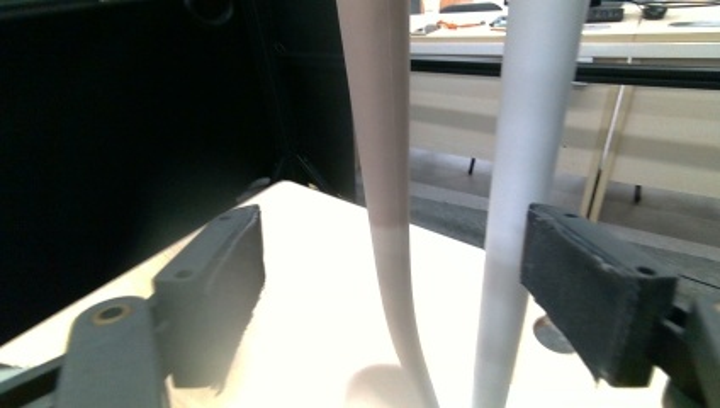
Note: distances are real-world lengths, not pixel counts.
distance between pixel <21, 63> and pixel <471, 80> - 148.3cm
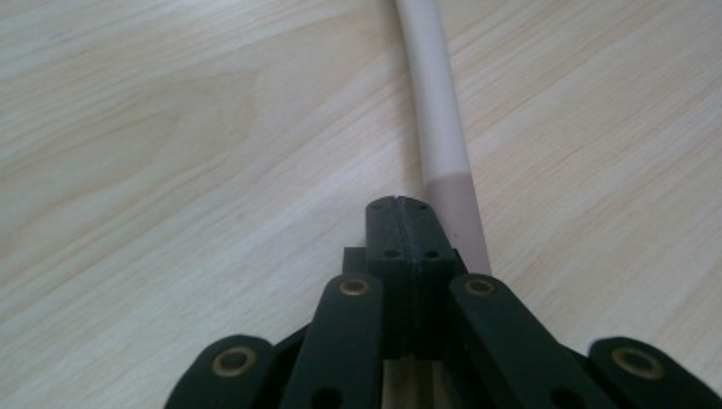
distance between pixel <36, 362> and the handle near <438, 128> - 13.1cm
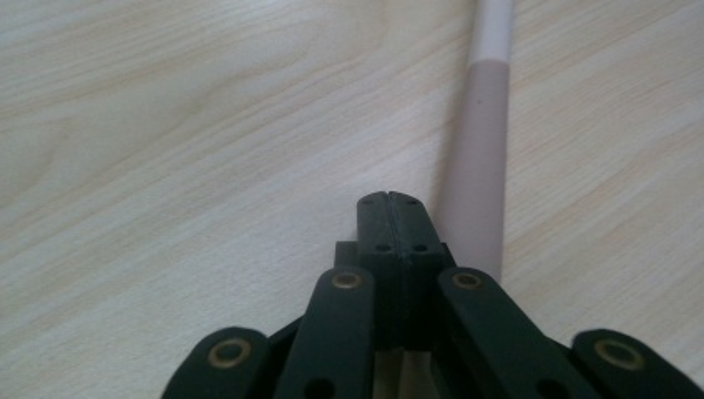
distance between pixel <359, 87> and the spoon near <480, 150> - 5.8cm
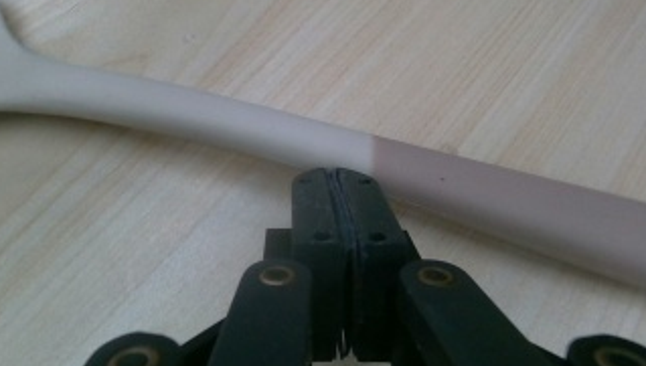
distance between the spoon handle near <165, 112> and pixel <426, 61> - 8.3cm
